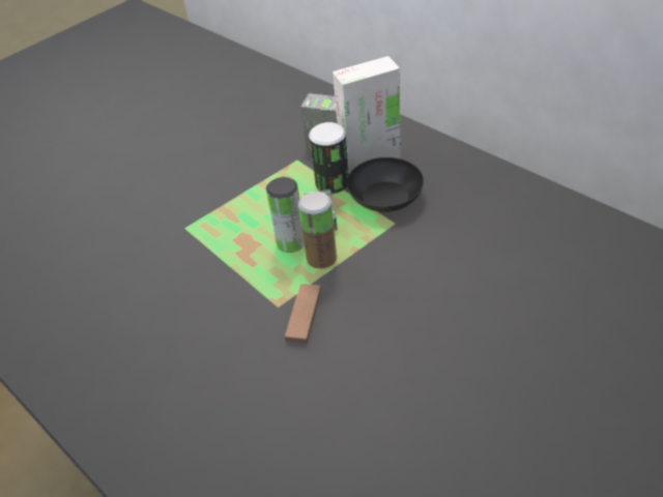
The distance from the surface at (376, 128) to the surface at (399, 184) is 4 inches.
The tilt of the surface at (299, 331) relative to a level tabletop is 1°.
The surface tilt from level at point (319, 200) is 0°.
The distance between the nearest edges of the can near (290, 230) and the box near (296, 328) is 3 inches.
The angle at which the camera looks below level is 45°.
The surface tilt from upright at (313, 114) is 0°.
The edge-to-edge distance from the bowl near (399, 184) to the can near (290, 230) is 4 inches.
